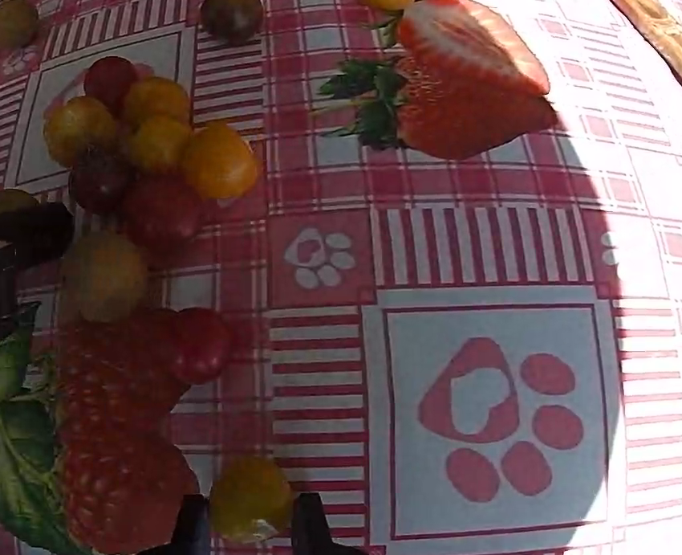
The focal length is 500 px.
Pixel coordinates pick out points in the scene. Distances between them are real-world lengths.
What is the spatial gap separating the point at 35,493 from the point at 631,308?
19.0 centimetres

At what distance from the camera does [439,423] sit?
0.405 ft

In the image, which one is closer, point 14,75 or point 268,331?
point 268,331

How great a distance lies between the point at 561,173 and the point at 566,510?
0.10 meters

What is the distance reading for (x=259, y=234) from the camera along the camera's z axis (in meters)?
0.14

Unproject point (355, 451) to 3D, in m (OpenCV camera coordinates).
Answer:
(0.004, 0.044, 0.121)

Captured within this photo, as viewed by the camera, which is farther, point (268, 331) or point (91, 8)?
point (91, 8)

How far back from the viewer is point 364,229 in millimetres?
140

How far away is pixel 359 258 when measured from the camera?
0.452 feet

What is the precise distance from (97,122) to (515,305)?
133 millimetres

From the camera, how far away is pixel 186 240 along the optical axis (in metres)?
0.13

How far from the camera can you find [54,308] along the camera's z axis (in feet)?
0.45

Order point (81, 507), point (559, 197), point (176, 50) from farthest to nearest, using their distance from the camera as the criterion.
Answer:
point (176, 50), point (559, 197), point (81, 507)

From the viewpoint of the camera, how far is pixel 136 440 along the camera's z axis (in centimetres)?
12.3

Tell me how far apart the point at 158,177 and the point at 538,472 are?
0.13 metres

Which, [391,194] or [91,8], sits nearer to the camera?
[391,194]

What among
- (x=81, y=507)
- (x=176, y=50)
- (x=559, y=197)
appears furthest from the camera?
(x=176, y=50)

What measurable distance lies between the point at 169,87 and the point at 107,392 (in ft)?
0.32

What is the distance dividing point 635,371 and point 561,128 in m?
0.08

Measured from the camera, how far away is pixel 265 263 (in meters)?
0.14

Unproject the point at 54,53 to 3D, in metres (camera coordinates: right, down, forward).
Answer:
(-0.116, -0.106, 0.175)

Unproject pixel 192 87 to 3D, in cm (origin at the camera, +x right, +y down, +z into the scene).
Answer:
(-4.9, -6.9, 16.1)

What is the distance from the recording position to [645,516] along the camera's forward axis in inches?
4.44
